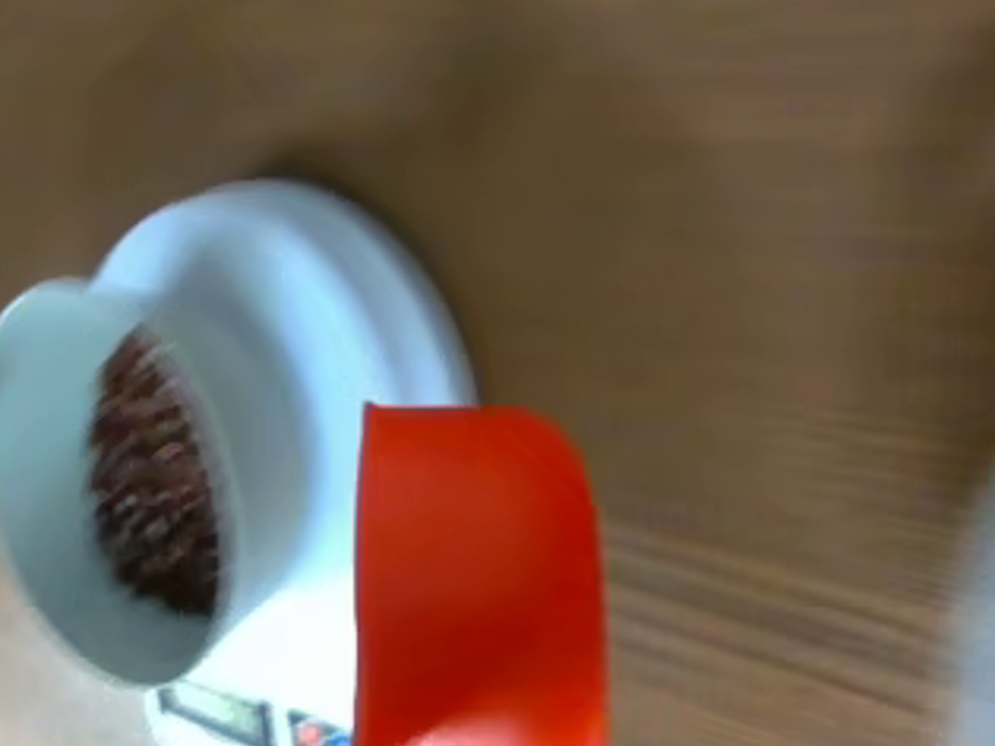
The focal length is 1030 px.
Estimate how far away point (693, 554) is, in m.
0.28
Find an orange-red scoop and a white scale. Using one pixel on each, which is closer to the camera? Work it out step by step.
Orange-red scoop: pixel (478, 535), depth: about 10.9 cm
White scale: pixel (279, 292), depth: about 29.4 cm
Comparison: 10.9 < 29.4
Answer: orange-red scoop
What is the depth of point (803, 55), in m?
0.23
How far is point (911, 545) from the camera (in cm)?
24.1
